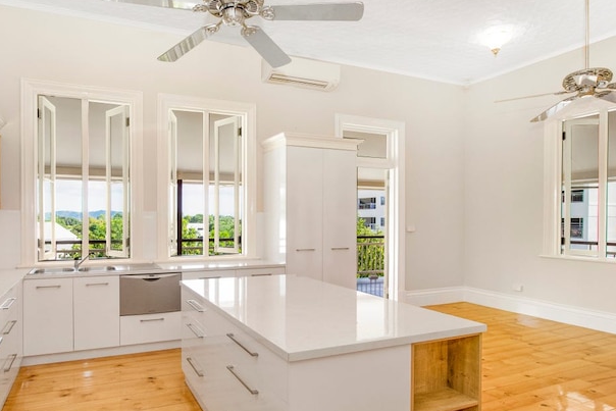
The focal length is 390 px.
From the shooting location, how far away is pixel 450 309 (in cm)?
571

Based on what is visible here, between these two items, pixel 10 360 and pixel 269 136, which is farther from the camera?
pixel 269 136

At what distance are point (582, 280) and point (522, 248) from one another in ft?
2.51

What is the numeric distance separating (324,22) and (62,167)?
3361 millimetres

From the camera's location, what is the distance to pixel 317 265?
14.6 feet

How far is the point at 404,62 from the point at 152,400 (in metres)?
5.01

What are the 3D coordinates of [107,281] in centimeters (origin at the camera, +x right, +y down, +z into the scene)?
(-180, 69, 331)

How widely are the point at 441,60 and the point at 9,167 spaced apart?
5.25 meters

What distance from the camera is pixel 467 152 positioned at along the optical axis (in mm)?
6432

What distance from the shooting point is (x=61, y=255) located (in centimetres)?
381

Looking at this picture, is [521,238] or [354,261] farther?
[521,238]

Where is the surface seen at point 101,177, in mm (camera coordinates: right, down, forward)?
(-2383, -318, 4284)

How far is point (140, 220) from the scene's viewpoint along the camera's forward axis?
156 inches

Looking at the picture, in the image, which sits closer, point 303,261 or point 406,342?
point 406,342

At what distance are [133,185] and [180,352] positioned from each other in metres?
1.77

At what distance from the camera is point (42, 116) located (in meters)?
3.63

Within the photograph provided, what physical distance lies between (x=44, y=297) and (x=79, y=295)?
0.27 m

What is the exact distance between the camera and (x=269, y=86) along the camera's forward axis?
480cm

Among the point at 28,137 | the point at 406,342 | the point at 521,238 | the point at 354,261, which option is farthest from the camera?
the point at 521,238

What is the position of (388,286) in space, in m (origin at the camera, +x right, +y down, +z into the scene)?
(1.11, 1.17, 5.84)

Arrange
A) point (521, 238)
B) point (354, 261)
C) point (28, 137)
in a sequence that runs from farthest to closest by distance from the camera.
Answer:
1. point (521, 238)
2. point (354, 261)
3. point (28, 137)

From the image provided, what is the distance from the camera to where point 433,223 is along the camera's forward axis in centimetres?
612

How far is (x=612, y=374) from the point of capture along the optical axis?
11.6 ft
